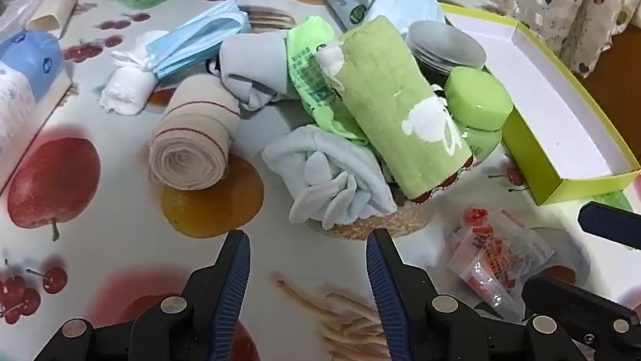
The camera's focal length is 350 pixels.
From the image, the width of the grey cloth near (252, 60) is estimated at 4.3 cm.
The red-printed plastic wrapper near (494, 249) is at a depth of 17.6 cm.
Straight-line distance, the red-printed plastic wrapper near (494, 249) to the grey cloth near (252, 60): 18.9 cm.
